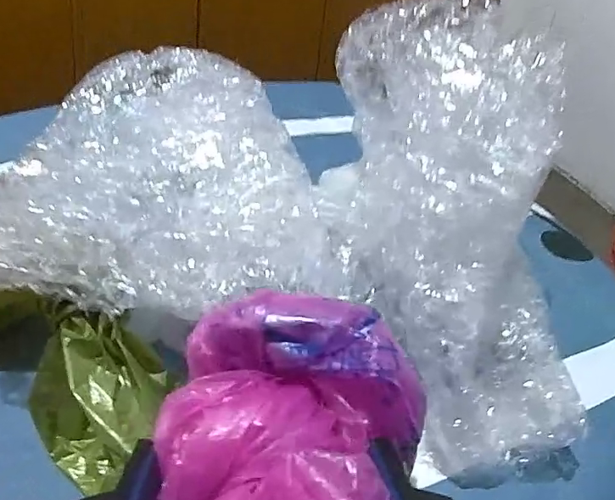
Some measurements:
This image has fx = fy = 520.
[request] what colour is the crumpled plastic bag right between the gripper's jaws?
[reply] it's bright pink.
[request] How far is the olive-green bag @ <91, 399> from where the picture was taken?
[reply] Estimated at 0.138 metres.
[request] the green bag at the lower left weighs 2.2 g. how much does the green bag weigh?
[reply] 2.2 g
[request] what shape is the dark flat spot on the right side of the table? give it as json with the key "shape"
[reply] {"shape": "round"}
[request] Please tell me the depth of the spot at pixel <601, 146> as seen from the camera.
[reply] The depth is 1.542 metres.
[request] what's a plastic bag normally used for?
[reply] carrying or holding things
